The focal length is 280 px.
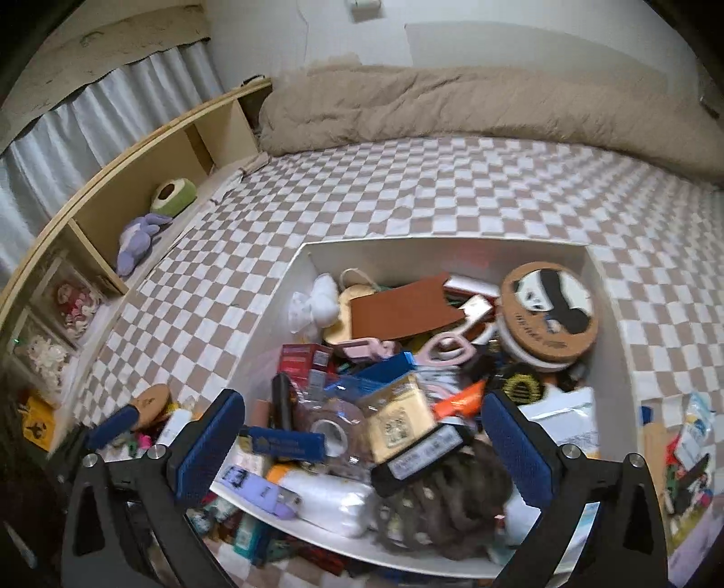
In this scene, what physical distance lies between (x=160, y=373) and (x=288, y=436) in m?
0.321

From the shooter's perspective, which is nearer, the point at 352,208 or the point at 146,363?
the point at 146,363

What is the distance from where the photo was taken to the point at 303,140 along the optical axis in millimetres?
774

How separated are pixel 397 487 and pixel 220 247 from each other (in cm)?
57.3

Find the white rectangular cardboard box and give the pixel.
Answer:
[607, 289]

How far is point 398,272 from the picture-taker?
11.45 inches

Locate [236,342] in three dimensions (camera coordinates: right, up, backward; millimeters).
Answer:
(-186, -45, -376)

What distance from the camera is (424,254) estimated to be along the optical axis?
0.879 ft

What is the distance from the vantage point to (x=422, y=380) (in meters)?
0.199

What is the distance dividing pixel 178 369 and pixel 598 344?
525 millimetres

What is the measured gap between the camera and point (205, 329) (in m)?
0.402

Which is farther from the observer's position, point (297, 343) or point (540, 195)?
point (540, 195)

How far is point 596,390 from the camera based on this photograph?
16.9 cm

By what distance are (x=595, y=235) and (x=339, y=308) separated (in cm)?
43.9

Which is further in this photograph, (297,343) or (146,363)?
(146,363)

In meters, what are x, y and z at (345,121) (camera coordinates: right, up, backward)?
(-0.058, 0.587, -0.722)

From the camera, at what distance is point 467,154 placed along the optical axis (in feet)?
1.924

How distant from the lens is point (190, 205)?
718 mm
